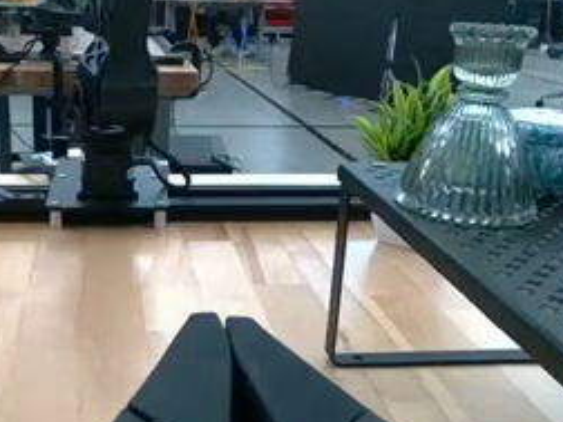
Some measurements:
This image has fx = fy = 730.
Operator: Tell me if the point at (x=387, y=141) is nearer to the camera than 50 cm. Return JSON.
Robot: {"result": false}
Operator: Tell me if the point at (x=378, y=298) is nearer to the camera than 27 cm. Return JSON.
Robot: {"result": false}
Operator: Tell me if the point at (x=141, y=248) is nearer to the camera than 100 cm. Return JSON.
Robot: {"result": true}
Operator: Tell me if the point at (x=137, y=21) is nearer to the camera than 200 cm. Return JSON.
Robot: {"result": true}
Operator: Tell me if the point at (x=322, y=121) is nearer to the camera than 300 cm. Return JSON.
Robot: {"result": false}
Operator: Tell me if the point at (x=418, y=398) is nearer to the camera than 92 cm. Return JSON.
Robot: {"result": true}
